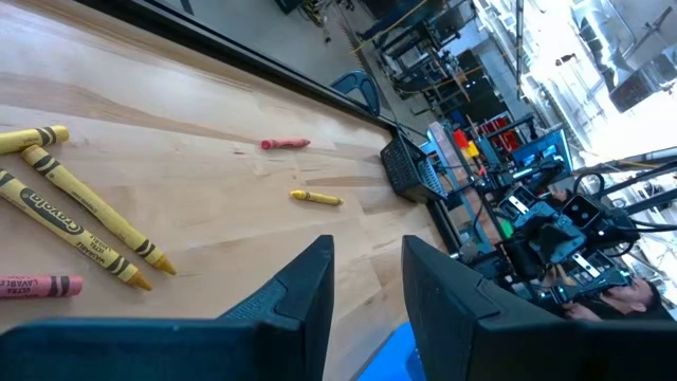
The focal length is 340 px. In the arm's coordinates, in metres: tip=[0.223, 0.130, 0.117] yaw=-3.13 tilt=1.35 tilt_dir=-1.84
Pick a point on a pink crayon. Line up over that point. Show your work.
Pink crayon: pixel (17, 286)
Spot straight below the gripper: (139, 366)
Offset right in the picture ≈ -0.063 m
Offset up in the picture ≈ 0.009 m
Picture right, in the arm's axes = (cos(yaw), sin(yaw)) = (cos(-3.13), sin(-3.13)) = (-1.000, -0.012)
Picture up, in the arm's axes = (-sin(yaw), cos(yaw)) = (0.012, -1.000)
Move = offset right × picture right + offset up × picture up = -0.063 × (-1.000, -0.012) + 0.009 × (0.012, -1.000) = (0.063, -0.008) m
Goal = tip + move = (0.223, 0.130) + (0.063, -0.008) = (0.286, 0.122) m
Distance to move = √(0.063² + (-0.008)²) = 0.064 m
Lined up before moving (within 0.02 m)? 0.064 ≥ 0.02, so no
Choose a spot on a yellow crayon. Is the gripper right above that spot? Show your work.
Yellow crayon: pixel (36, 157)
Spot straight below the gripper: (139, 366)
Offset right in the picture ≈ -0.092 m
Offset up in the picture ≈ 0.065 m
Picture right, in the arm's axes = (cos(yaw), sin(yaw)) = (cos(-3.13), sin(-3.13)) = (-1.000, -0.012)
Picture up, in the arm's axes = (-sin(yaw), cos(yaw)) = (0.012, -1.000)
Move = offset right × picture right + offset up × picture up = -0.092 × (-1.000, -0.012) + 0.065 × (0.012, -1.000) = (0.093, -0.064) m
Goal = tip + move = (0.223, 0.130) + (0.093, -0.064) = (0.316, 0.066) m
Distance to move = √(0.093² + (-0.064)²) = 0.113 m
Lined up (within 0.02 m)? 0.113 ≥ 0.02, so no
